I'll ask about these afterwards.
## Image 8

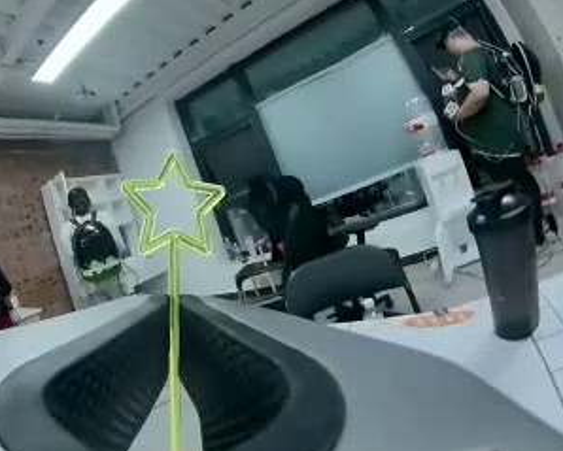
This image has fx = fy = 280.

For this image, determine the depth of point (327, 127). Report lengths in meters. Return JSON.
{"value_m": 3.0}
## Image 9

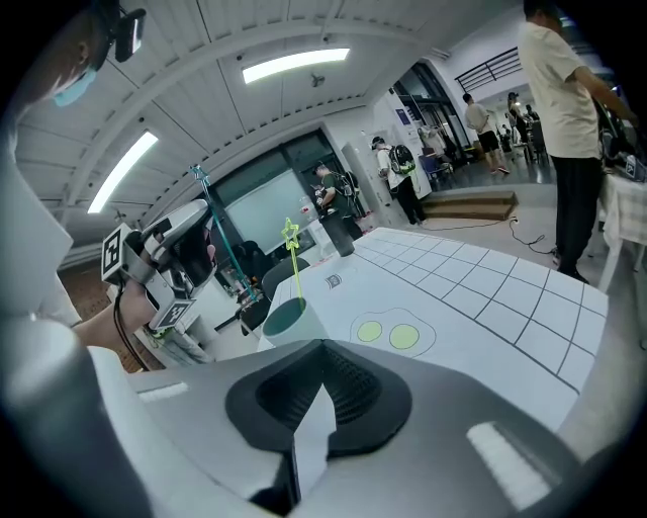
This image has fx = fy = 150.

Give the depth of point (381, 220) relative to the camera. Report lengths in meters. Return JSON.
{"value_m": 2.9}
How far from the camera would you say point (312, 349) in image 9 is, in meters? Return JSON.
{"value_m": 0.1}
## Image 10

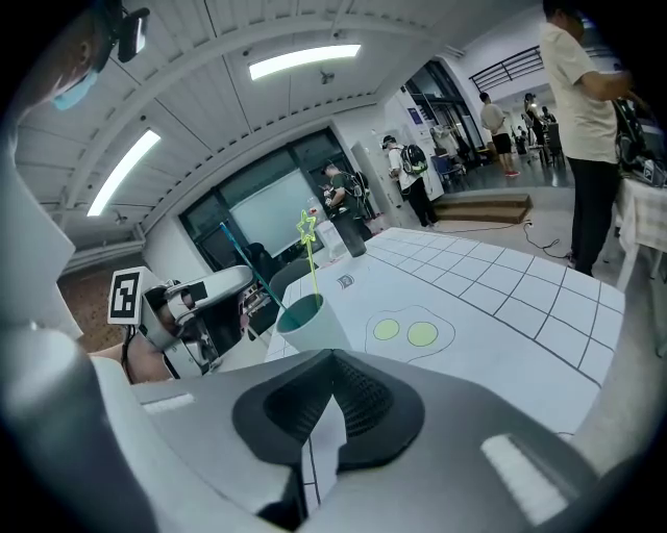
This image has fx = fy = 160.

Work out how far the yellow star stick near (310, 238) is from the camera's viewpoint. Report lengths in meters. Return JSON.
{"value_m": 0.2}
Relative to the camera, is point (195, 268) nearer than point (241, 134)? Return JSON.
{"value": false}
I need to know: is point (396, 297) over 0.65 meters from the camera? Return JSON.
{"value": false}
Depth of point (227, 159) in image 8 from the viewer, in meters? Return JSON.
{"value_m": 3.4}
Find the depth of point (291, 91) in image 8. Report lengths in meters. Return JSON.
{"value_m": 3.0}
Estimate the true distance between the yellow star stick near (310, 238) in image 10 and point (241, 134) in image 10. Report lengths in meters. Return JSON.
{"value_m": 3.2}
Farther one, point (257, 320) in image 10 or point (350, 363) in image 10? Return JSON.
{"value": "point (257, 320) in image 10"}
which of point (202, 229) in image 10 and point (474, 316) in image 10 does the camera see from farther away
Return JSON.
{"value": "point (202, 229) in image 10"}
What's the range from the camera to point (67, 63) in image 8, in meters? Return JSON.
{"value_m": 1.5}
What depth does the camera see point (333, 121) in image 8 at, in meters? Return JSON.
{"value_m": 3.0}
